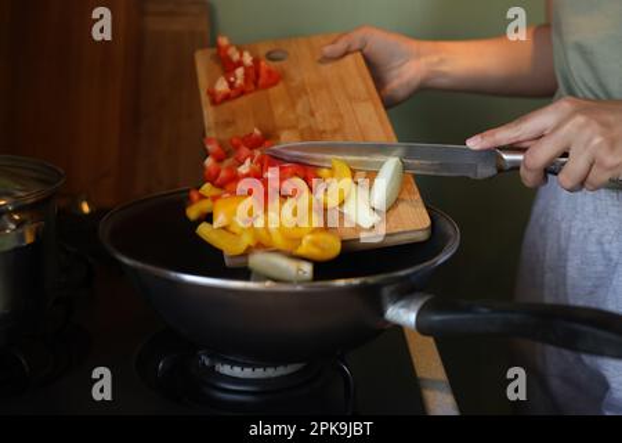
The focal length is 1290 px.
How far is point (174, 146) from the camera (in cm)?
140.8
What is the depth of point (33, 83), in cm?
131.4
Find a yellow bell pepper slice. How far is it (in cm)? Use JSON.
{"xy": [223, 240], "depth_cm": 101.9}
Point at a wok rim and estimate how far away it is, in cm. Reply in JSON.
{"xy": [267, 285], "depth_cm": 90.8}
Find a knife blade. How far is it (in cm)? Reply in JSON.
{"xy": [402, 150], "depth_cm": 109.6}
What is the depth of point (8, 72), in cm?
129.2
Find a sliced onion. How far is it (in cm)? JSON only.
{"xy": [281, 267], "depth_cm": 96.6}
